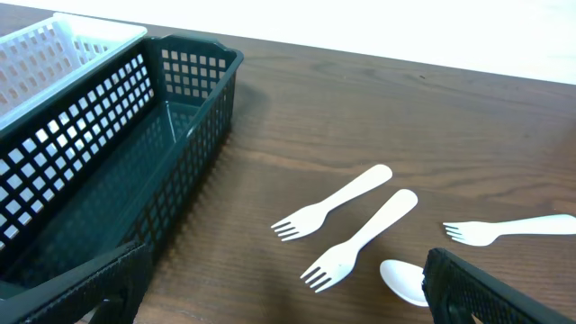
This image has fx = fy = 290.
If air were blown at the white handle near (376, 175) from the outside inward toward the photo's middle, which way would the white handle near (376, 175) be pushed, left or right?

Left

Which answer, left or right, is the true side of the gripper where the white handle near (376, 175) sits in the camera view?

Right

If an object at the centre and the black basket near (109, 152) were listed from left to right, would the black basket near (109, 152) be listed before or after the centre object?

Before

